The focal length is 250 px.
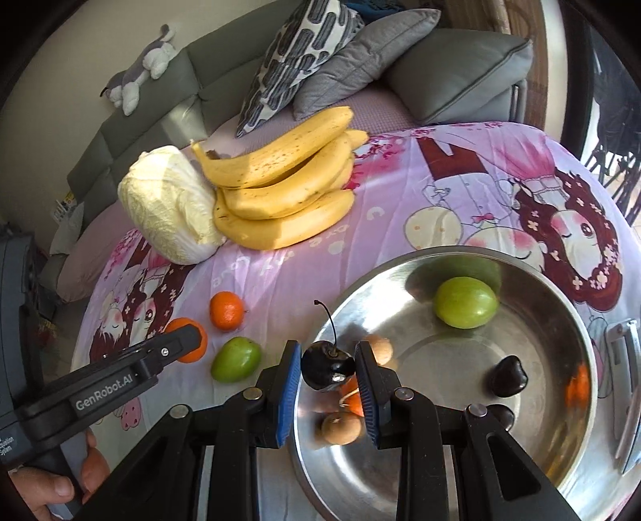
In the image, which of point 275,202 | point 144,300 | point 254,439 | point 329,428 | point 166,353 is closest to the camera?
point 254,439

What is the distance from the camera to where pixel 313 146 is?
230mm

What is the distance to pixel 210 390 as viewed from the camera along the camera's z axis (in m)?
0.213

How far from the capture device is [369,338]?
17.6 cm

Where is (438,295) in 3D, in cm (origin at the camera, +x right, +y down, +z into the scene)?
(8.3, 0.9, 16.7)

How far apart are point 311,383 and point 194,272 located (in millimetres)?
271

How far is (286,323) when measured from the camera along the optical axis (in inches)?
8.84

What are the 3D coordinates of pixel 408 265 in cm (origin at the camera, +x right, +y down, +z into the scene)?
(6.5, -1.4, 18.4)

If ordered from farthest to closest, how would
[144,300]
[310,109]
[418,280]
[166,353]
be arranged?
[310,109] > [144,300] > [418,280] > [166,353]

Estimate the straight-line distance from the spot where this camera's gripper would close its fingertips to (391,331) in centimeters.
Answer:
8.1

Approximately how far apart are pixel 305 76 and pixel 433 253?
1.598ft

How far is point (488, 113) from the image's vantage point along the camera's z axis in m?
0.301

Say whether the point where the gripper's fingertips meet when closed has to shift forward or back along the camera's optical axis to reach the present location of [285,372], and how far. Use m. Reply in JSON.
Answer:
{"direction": "back", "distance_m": 0.036}

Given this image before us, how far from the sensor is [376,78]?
40.3 cm

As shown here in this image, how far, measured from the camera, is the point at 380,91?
425 millimetres

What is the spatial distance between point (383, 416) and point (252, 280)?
225 millimetres

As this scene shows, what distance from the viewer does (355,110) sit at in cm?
41.1

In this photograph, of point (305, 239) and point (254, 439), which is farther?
point (305, 239)

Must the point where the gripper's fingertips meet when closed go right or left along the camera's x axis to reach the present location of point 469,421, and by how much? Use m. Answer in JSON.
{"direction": "right", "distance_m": 0.045}

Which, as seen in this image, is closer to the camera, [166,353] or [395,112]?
[166,353]

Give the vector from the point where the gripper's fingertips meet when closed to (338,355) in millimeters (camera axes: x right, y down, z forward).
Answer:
(5, -1, -14)

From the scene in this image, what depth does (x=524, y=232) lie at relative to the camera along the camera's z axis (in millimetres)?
181

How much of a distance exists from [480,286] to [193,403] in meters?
0.286

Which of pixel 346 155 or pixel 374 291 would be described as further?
pixel 346 155

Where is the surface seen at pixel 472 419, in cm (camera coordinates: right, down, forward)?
(4.8, 4.5, 6.1)

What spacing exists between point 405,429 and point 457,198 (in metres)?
0.248

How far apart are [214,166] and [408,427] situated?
27.8 cm
